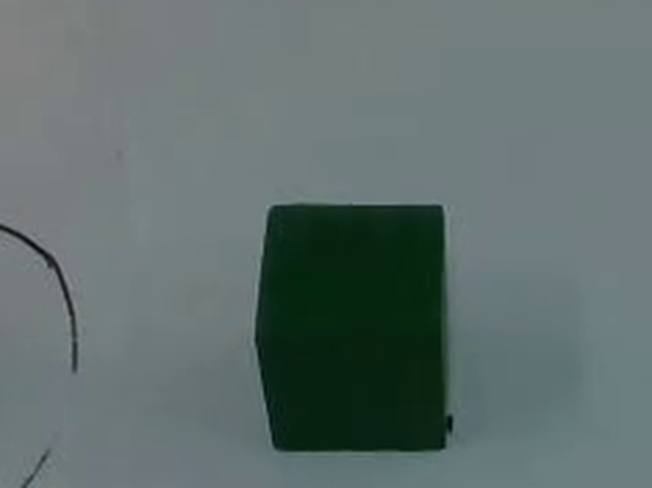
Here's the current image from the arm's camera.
Input: From this photo, how wide is the green cube? Measure in centimetres.
Output: 4.8 centimetres
Input: Camera distance of the green cube? Measure in centimetres.
Output: 43.8 centimetres
